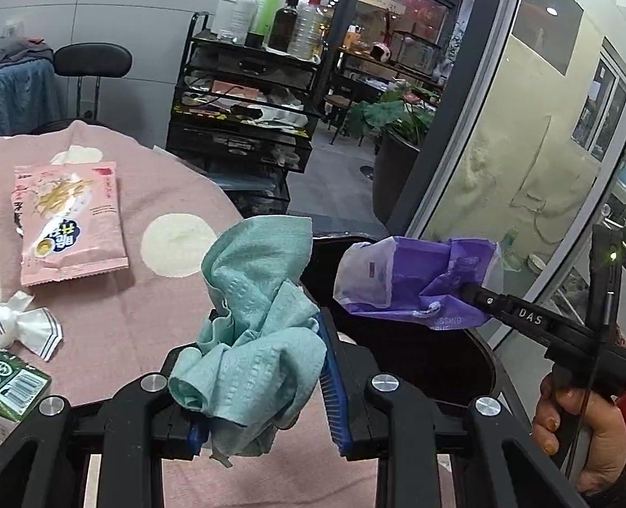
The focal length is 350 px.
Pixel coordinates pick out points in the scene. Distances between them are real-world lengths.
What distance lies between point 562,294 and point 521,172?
101.0cm

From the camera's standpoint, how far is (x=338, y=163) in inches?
118.32

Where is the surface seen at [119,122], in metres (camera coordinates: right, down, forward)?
(-0.773, -0.528, 1.169)

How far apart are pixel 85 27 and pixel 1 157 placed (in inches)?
42.66

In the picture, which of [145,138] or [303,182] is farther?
[303,182]

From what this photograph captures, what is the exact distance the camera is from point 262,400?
0.250 ft

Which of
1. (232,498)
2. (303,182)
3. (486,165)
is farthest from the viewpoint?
(303,182)

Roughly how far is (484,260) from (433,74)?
467.8cm

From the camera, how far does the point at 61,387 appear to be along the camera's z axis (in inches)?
6.87

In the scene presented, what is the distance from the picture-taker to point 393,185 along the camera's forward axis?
2.112m

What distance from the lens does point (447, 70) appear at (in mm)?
3913

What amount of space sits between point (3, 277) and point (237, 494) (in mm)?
238

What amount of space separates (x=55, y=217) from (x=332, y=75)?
4.089 m

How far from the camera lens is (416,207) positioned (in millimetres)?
1759

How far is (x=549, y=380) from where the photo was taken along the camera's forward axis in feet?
0.692

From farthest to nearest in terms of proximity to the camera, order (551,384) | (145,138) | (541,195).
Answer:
(541,195), (145,138), (551,384)

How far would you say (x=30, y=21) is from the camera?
0.780 metres

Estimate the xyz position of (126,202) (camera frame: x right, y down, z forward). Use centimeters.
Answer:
(-16.8, -4.5, 27.9)

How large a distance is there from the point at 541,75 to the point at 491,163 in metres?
0.590

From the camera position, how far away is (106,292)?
9.15 inches

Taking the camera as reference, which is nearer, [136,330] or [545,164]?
[136,330]

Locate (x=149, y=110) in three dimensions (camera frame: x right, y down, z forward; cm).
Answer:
(-63.5, -56.5, 117.6)

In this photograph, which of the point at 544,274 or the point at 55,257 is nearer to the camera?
the point at 55,257
